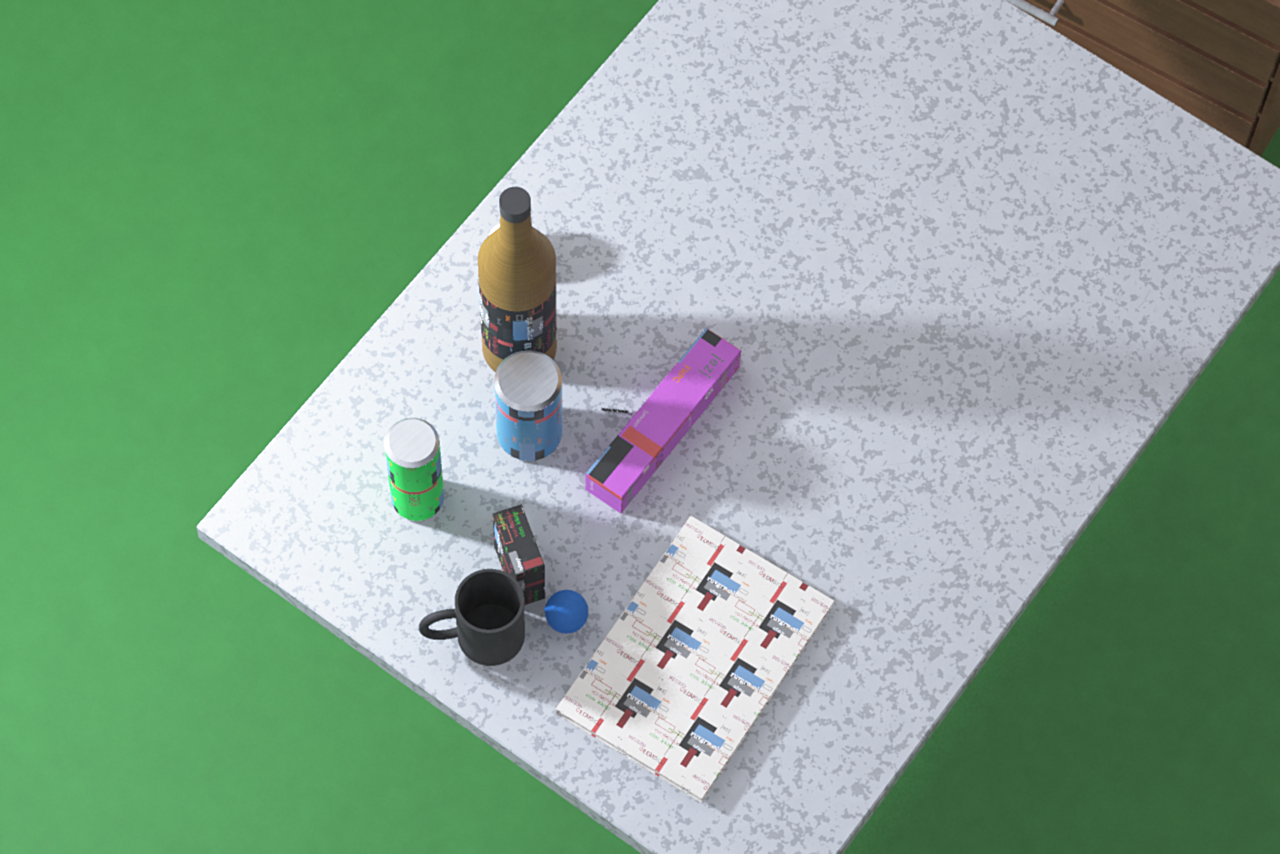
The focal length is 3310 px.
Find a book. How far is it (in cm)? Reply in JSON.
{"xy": [695, 658], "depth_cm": 320.1}
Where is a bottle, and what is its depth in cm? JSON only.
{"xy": [517, 284], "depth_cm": 316.7}
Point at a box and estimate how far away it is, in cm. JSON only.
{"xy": [519, 552], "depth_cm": 316.9}
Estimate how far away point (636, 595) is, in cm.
322.9
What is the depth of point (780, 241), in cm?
341.7
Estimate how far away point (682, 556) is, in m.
3.25
